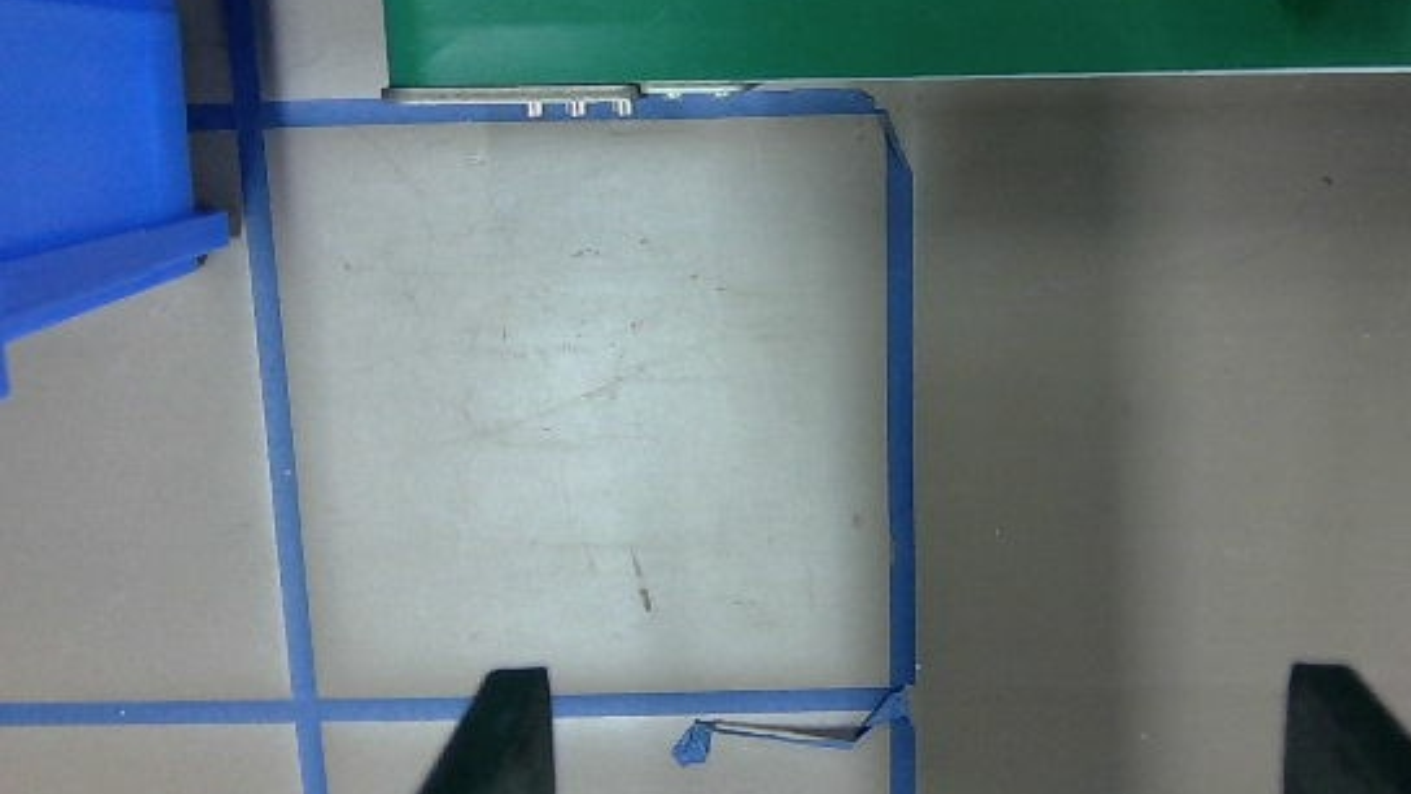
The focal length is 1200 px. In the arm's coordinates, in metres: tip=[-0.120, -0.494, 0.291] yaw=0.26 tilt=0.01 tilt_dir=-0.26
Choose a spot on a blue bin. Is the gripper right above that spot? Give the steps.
Blue bin: at (99, 221)
Going straight down, the gripper lands at: (865, 314)
Offset right in the picture ≈ -0.248 m
Offset up in the picture ≈ 0.048 m
Picture right, in the arm's axes = (cos(yaw), sin(yaw)) = (cos(0.26), sin(0.26)) = (0.966, 0.257)
Picture up, in the arm's axes = (-sin(yaw), cos(yaw)) = (-0.257, 0.966)
Move = offset right × picture right + offset up × picture up = -0.248 × (0.966, 0.257) + 0.048 × (-0.257, 0.966) = (-0.252, -0.017) m
Target = tip + move = (-0.120, -0.494) + (-0.252, -0.017) = (-0.372, -0.511) m
Distance to move = √((-0.252)² + (-0.017)²) = 0.253 m
Lined up (within 0.02 m)? 0.253 ≥ 0.02, so no
